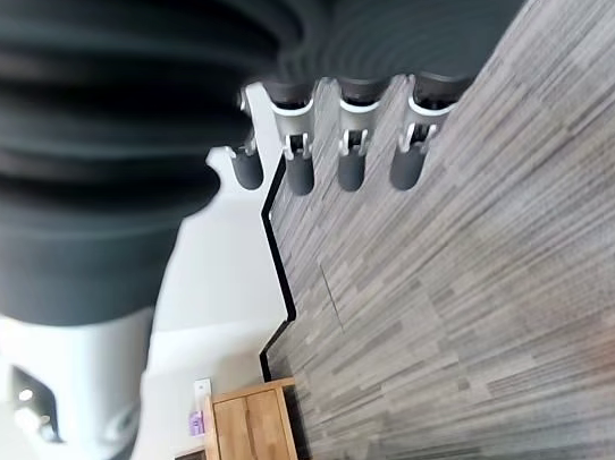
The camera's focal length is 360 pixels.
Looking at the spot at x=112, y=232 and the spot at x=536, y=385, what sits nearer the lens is the spot at x=112, y=232.
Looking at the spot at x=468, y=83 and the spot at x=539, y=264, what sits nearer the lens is the spot at x=468, y=83.
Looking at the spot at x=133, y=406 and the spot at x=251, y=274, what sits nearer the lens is the spot at x=133, y=406.
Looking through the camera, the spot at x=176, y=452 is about 1635 mm away.
